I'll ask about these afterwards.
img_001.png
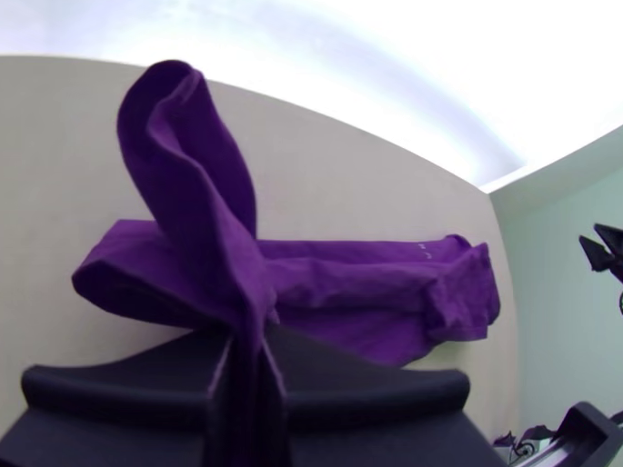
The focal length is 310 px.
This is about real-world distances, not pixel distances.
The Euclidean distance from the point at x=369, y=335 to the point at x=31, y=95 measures 43 cm.
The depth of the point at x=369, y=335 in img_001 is 33 cm.
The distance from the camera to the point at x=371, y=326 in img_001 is 34 cm.
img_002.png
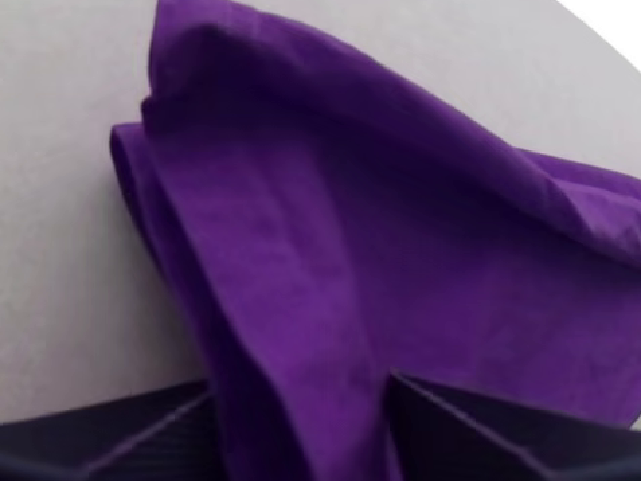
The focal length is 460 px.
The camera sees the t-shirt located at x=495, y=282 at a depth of 17 cm.
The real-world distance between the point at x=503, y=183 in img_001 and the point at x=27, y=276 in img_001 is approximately 137 cm.
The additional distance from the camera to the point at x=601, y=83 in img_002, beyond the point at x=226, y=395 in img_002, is 25 cm.
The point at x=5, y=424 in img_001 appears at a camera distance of 11 cm.
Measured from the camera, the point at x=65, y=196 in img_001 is 19 cm away.
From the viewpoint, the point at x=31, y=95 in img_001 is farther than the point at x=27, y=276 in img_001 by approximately 3 cm.
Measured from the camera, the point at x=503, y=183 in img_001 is 108 cm away.
